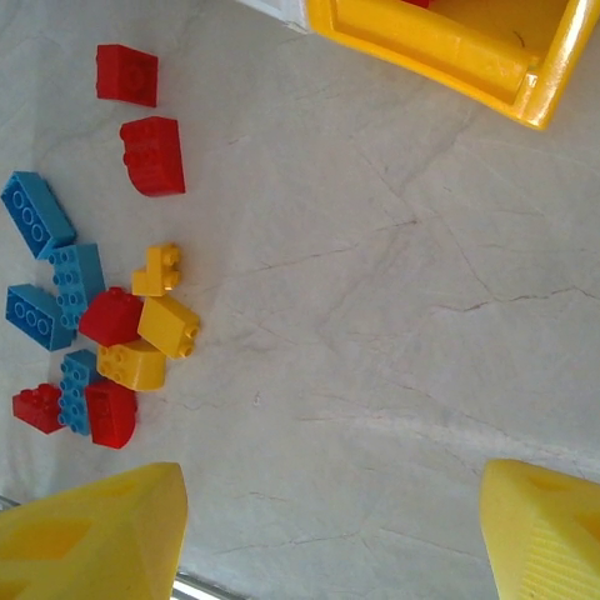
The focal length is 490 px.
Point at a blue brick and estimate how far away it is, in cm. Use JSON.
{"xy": [38, 215], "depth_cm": 37.8}
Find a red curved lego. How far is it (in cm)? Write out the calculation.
Position in the image: (151, 156)
Edges: (147, 118), (157, 195)
Apparent span = √((157 − 147)² + (195 − 118)²) = 78 px
Actual span ≈ 4.8 cm
Depth = focal length × actual span / apparent span = 490 × 4.8 / 78 = 30.2 cm
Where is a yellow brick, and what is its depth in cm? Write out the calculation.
Position in the image: (169, 324)
Edges: (143, 309), (193, 342)
Apparent span = √((193 − 143)² + (342 − 309)²) = 60 px
Actual span ≈ 4.3 cm
Depth = focal length × actual span / apparent span = 490 × 4.3 / 60 = 35.1 cm
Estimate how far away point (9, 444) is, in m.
0.500
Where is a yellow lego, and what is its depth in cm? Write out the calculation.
Position in the image: (160, 275)
Edges: (156, 246), (156, 295)
Apparent span = 295 − 246 = 49 px
Actual span ≈ 3.2 cm
Depth = focal length × actual span / apparent span = 490 × 3.2 / 49 = 32.0 cm
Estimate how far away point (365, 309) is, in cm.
27.9
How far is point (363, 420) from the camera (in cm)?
29.3
